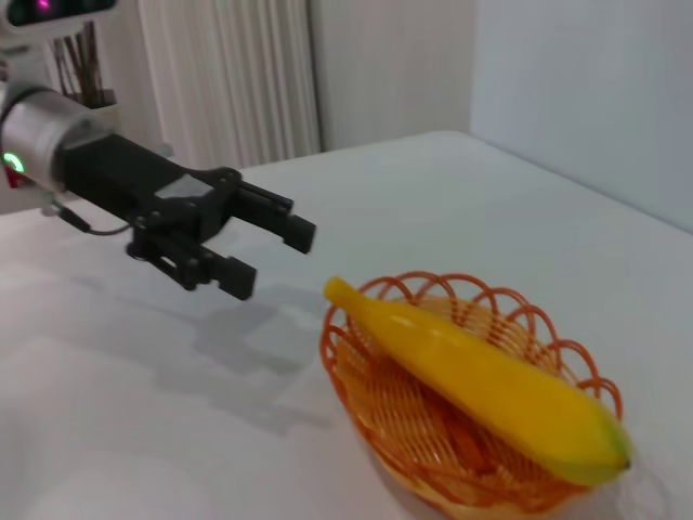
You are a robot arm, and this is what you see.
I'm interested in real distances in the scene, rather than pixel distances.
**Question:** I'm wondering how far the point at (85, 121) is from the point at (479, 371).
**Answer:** 296 mm

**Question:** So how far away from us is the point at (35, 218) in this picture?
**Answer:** 682 mm

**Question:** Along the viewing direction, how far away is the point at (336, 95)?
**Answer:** 2127 mm

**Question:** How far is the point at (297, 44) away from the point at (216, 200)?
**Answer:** 1897 mm

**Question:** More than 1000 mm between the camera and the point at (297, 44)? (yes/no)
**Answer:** yes

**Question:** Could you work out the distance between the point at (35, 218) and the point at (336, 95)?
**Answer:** 1551 mm

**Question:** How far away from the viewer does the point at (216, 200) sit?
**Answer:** 395 mm

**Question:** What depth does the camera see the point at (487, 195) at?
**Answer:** 649 mm

